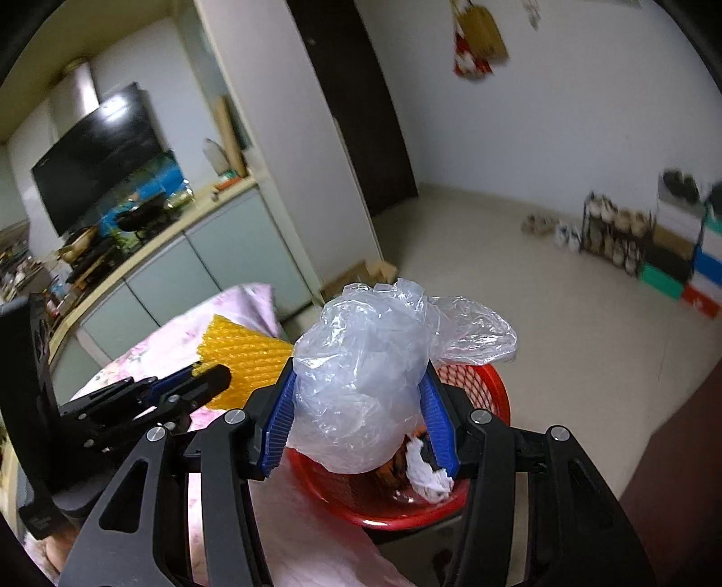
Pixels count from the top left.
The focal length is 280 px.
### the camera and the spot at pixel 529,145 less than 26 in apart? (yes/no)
No.

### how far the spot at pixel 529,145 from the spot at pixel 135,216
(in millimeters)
Straight line: 2175 mm.

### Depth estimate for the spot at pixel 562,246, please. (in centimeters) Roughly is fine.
It's 124 cm away.

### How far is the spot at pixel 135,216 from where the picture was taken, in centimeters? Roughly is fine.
94 cm or so.

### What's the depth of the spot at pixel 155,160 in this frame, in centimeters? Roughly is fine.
Looks like 116 cm.

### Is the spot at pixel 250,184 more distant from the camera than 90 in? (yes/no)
No.

